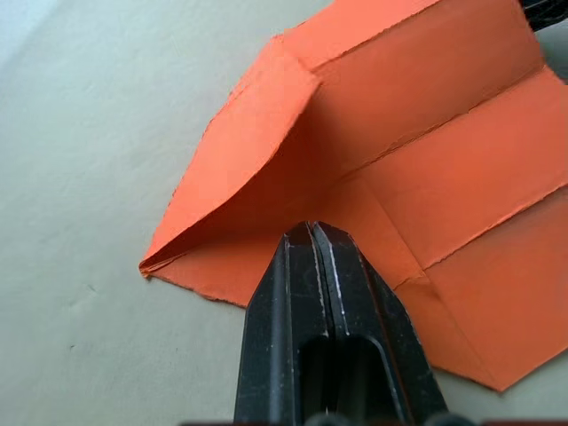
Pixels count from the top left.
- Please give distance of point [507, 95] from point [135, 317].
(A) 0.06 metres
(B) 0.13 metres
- (B)
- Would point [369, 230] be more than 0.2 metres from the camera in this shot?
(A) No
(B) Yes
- (A)
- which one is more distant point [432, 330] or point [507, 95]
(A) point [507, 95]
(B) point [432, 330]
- (A)
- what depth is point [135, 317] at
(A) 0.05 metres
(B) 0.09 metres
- (B)
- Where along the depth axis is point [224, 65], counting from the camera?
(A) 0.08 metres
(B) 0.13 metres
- (B)
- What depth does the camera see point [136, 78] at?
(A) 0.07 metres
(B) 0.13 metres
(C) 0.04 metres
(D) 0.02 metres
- (B)
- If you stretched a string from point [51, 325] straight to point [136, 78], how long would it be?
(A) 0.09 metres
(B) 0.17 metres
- (A)
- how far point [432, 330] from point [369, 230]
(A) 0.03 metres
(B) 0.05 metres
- (A)
